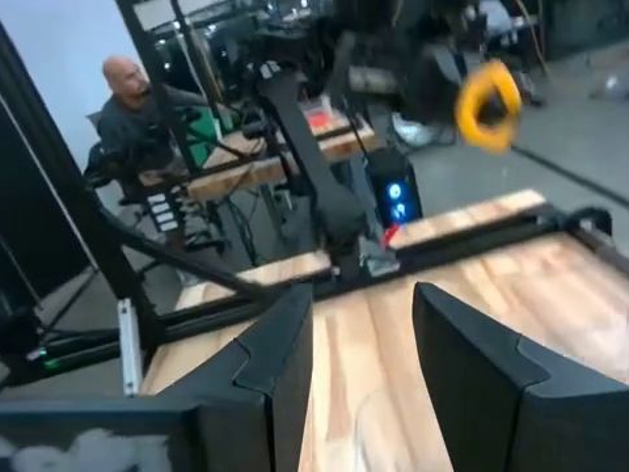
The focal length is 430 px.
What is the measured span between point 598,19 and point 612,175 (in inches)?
139.83

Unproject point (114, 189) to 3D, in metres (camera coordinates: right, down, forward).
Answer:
(-0.852, -0.199, 1.848)

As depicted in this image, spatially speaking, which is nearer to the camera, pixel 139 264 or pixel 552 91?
pixel 139 264

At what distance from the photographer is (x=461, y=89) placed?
0.308m

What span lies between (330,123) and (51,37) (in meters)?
2.947

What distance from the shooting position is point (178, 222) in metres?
1.897

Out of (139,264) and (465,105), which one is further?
(139,264)

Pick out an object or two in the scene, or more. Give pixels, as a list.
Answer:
- person (129, 112)

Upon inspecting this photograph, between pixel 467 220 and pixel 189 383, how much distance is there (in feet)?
2.670

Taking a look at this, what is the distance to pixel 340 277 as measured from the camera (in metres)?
0.740

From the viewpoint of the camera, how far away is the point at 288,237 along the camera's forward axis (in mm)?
2690

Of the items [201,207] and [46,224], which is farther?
[46,224]

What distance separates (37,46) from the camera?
3.507 m

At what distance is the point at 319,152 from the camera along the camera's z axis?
682 mm

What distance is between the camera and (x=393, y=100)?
1.108 ft

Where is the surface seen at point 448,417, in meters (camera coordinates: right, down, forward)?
(0.027, 0.037, 0.086)

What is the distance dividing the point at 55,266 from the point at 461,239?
3.419 metres

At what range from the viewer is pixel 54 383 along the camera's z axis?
77.9cm
